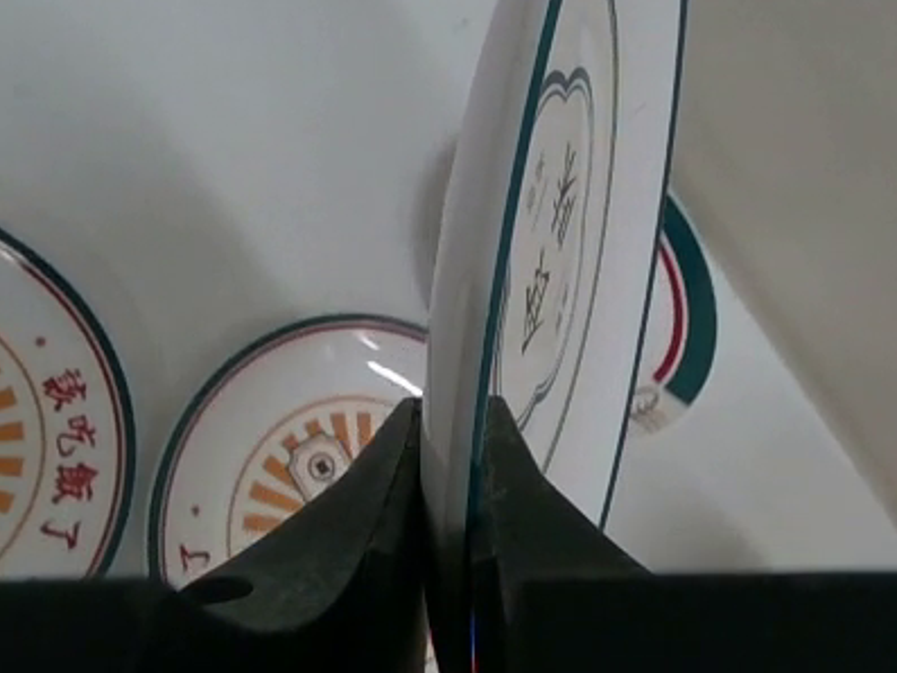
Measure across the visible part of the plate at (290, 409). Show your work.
Actual span ≈ 13.3 cm
Edges: (152, 557), (381, 316)
Span in pixels = √((381 - 152)² + (557 - 316)²) = 332 px
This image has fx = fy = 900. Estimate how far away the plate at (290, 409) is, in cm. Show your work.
Distance from the camera = focal length × actual span / span in pixels = 900 × 13.3 / 332 = 36.1 cm
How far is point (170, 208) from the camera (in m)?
0.356
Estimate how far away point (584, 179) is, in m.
0.184
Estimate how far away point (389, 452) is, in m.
0.115
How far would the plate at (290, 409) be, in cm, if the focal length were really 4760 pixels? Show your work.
Distance from the camera = focal length × actual span / span in pixels = 4760 × 13.3 / 332 = 190.7 cm
